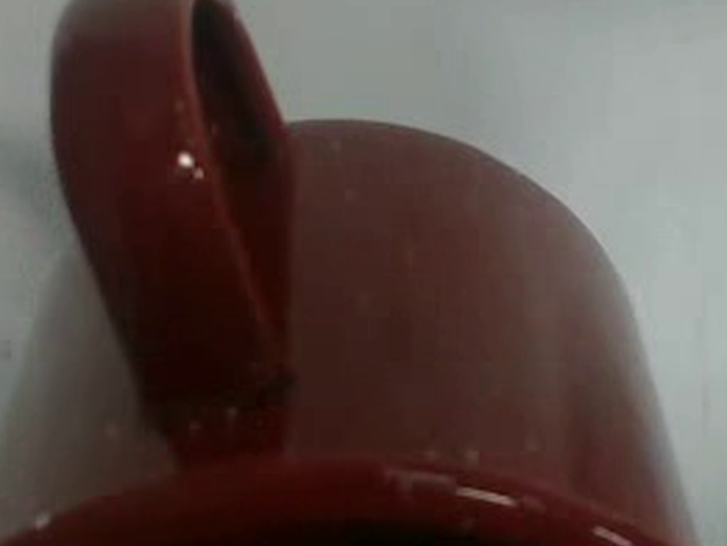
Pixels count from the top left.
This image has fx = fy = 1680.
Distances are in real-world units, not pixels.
(1) Please determine how far apart point 636,129 and point 463,51 are.
Solution: 3.2 cm
(2) Point 533,126 — depth?
Solution: 28.9 cm
(3) Point 530,508 — depth?
Solution: 12.9 cm
(4) Estimate the camera's range to point 221,394.
Solution: 13.7 cm
(5) Depth of point 182,327 from the viewer?
Solution: 13.5 cm
(6) which of point 243,486 and point 463,51 does the camera see from farther away
Solution: Point 463,51
(7) Point 636,129 — depth?
Solution: 28.7 cm
(8) If you measured straight from point 530,508 to point 243,486 with a ruler, what would you get?
Solution: 2.2 cm
